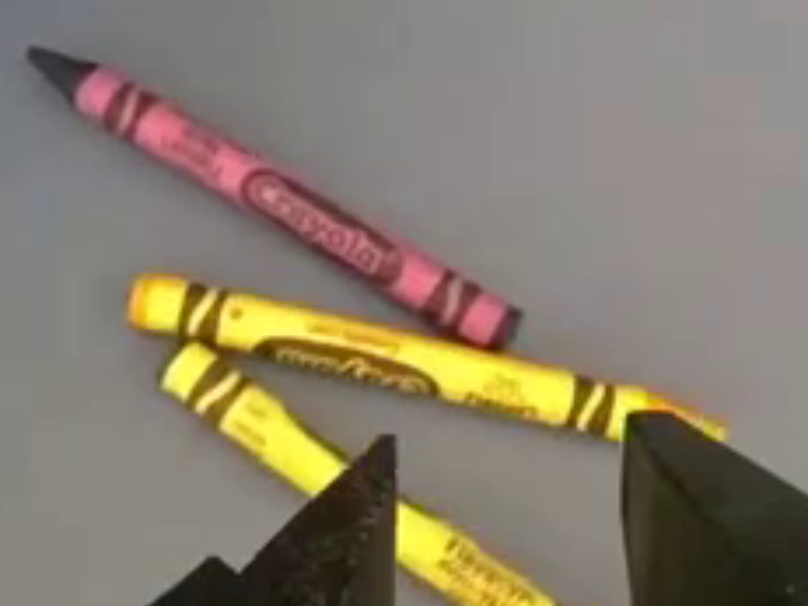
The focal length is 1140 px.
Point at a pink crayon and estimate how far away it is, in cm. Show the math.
Position in the image: (138, 117)
Edge pixels: (29, 50), (510, 337)
Size in pixels = √((510 - 29)² + (337 - 50)²) = 560 px
Physical size ≈ 9.2 cm
Distance = focal length · physical size / size in pixels = 1140 · 9.2 / 560 = 18.7 cm
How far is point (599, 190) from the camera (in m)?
0.190
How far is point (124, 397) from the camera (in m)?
0.172
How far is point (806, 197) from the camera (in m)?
0.193
